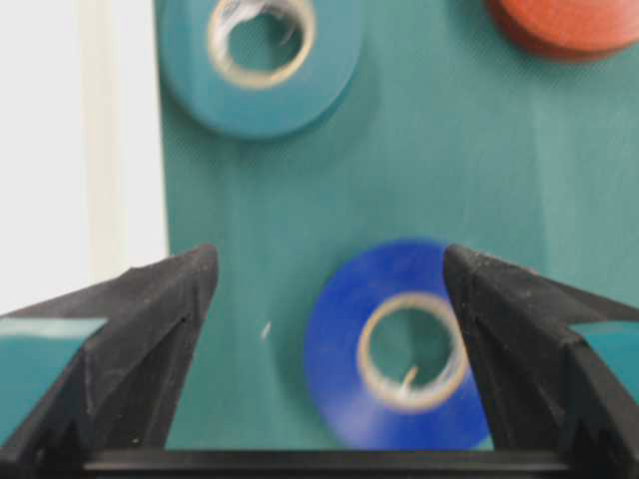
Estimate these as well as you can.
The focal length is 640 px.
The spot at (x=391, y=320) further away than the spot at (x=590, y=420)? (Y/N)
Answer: Y
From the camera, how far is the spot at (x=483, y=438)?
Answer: 0.213 m
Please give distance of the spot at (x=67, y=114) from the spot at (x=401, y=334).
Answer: 0.151 m
